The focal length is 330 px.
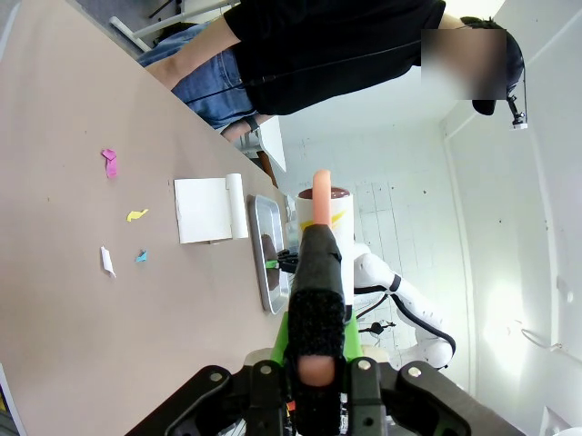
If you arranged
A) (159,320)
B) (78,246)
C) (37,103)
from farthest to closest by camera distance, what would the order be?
(159,320)
(78,246)
(37,103)

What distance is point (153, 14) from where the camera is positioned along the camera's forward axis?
194.5 centimetres

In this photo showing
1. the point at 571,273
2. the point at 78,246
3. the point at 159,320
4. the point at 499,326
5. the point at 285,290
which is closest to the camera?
the point at 78,246

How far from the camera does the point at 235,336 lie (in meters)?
0.663

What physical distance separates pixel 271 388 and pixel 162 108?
0.502 m

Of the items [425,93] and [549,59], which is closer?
[549,59]

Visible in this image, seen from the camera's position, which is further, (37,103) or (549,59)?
(549,59)

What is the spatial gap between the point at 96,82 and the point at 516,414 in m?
3.747

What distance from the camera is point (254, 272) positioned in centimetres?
88.1

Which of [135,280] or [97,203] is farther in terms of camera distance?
[135,280]

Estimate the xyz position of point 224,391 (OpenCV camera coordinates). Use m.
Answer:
(-0.020, 0.050, 0.088)

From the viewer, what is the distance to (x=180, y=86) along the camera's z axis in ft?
2.342

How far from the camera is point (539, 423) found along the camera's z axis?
1.846 m

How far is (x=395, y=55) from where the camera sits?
27.45 inches

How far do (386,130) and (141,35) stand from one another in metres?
3.339

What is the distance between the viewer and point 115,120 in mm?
356

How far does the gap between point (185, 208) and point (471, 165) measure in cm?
358.4

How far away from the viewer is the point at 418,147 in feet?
13.427

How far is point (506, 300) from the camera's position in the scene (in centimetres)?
273.7

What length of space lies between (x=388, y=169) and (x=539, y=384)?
312.9 centimetres

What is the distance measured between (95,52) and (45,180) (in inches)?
7.23

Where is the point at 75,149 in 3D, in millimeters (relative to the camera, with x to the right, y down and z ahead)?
(-220, -75, 281)

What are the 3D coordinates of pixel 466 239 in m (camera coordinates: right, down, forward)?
(2.165, 0.198, 3.706)
